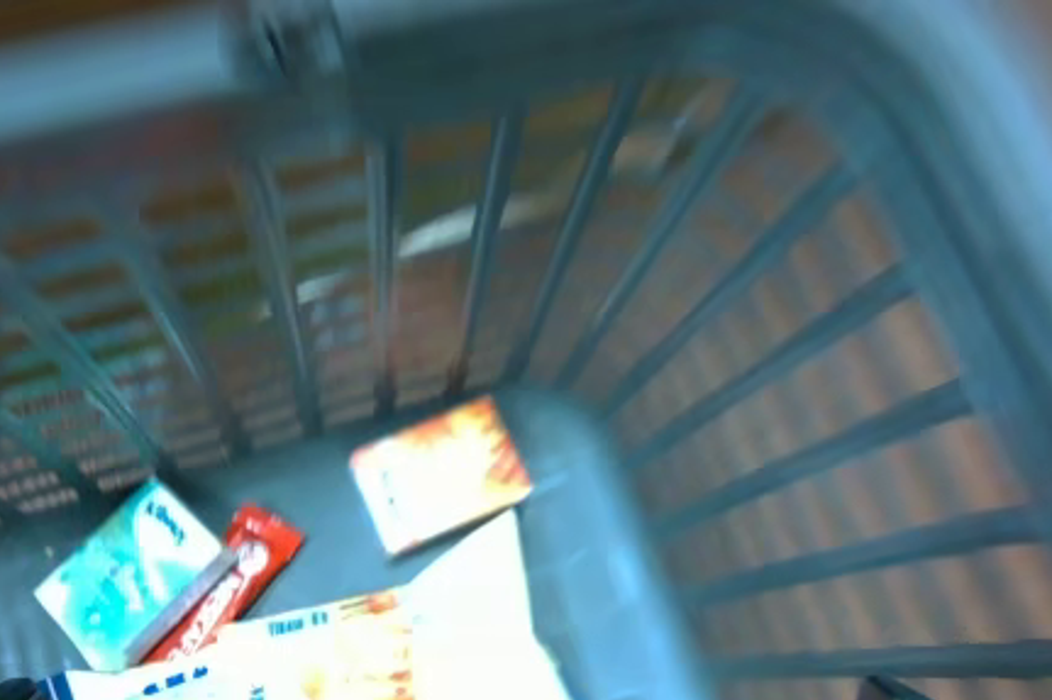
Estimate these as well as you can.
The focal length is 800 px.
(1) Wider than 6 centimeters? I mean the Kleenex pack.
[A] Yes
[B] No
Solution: [A] Yes
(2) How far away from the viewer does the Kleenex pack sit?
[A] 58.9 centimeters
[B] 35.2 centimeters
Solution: [B] 35.2 centimeters
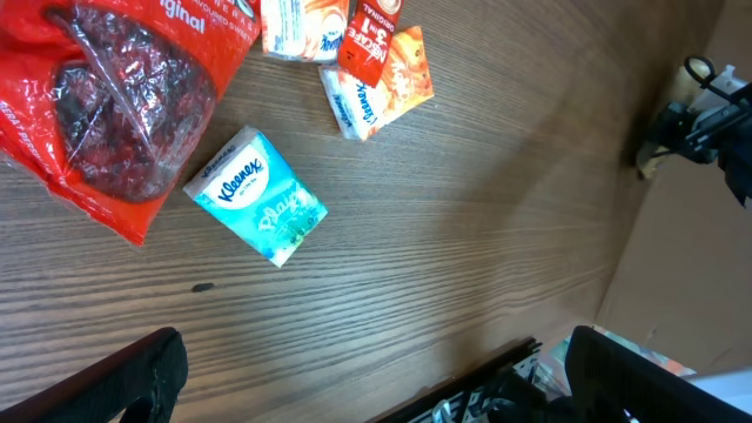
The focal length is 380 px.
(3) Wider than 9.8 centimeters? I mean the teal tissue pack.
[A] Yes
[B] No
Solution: [B] No
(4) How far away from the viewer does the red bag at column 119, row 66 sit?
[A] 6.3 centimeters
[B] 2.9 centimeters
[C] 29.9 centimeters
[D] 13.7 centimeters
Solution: [D] 13.7 centimeters
